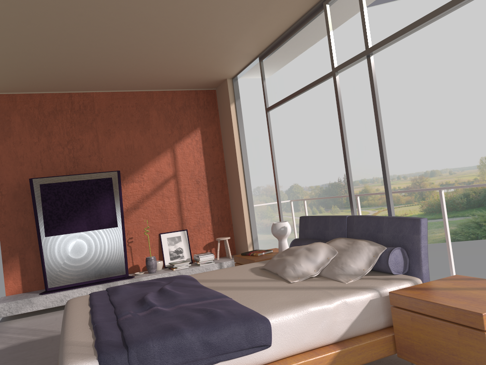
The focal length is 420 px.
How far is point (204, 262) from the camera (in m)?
6.615
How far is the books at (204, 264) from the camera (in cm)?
661.8
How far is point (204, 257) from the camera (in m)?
6.602
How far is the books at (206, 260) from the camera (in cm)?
662.0
